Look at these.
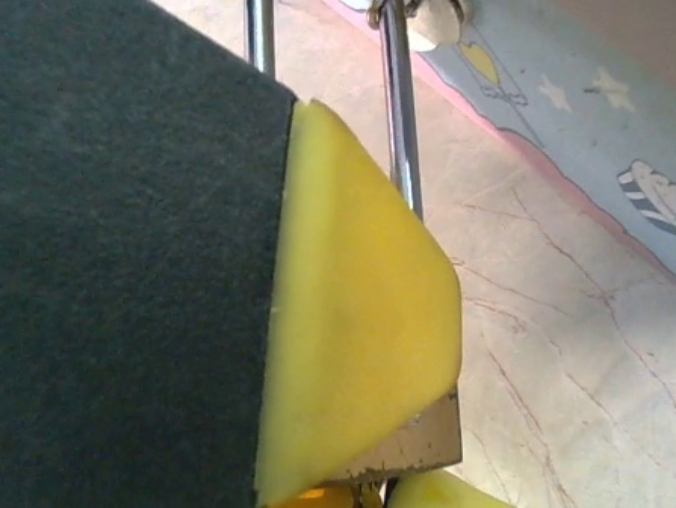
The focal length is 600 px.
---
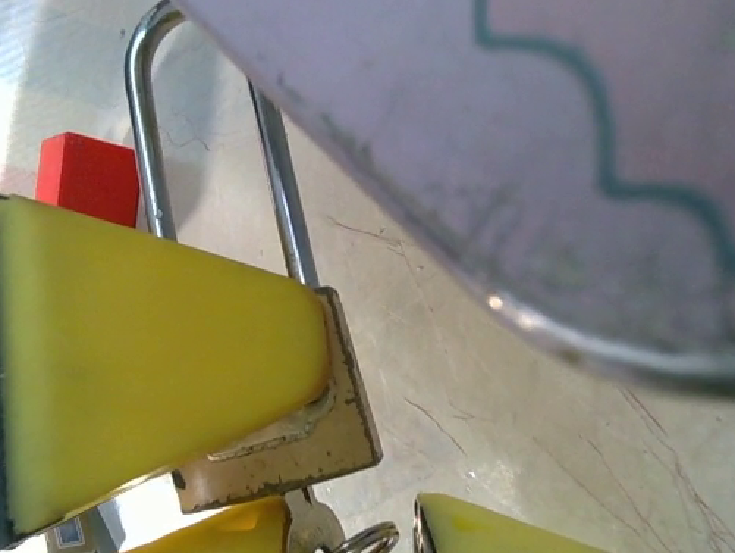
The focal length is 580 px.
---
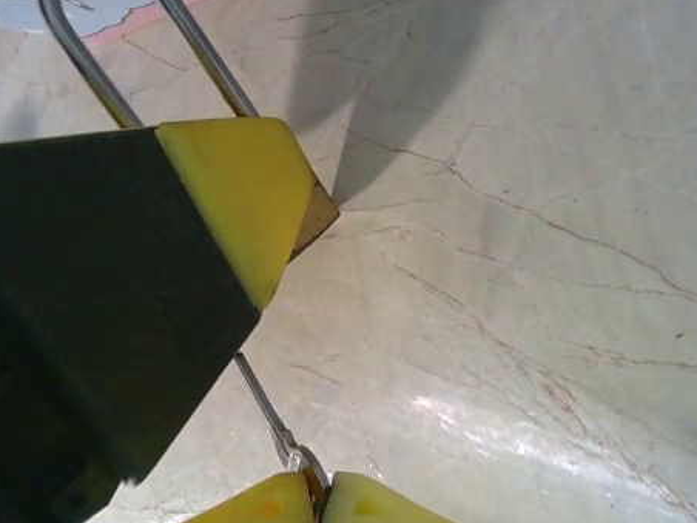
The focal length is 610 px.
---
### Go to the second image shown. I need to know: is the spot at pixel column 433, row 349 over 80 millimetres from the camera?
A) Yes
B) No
A) Yes

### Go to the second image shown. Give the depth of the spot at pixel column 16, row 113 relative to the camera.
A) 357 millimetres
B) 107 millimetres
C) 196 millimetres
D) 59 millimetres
A) 357 millimetres

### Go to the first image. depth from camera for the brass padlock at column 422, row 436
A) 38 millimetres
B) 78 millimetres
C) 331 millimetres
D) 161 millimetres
B) 78 millimetres

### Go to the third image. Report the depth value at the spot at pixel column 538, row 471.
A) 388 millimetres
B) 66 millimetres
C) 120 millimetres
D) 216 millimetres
C) 120 millimetres

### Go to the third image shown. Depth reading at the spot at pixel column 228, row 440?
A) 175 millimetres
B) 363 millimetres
A) 175 millimetres

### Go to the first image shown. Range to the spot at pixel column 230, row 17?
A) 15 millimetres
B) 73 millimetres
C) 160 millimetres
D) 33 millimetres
C) 160 millimetres

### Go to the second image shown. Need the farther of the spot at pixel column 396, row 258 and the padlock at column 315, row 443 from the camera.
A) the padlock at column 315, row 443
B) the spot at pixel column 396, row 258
B) the spot at pixel column 396, row 258

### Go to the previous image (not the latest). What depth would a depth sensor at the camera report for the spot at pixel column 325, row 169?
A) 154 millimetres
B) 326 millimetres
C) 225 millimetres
A) 154 millimetres

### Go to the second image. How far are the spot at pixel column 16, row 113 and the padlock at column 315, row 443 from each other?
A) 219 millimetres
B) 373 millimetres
B) 373 millimetres

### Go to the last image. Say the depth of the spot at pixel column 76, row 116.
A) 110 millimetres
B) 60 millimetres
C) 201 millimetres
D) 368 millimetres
C) 201 millimetres

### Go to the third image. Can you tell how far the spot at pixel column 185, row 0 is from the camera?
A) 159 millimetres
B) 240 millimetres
A) 159 millimetres

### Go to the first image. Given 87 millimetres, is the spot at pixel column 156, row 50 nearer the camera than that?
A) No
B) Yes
B) Yes

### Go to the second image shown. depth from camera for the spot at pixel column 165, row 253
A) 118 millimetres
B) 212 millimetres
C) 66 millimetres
C) 66 millimetres

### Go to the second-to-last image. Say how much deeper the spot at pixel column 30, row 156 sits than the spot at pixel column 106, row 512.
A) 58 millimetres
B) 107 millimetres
B) 107 millimetres

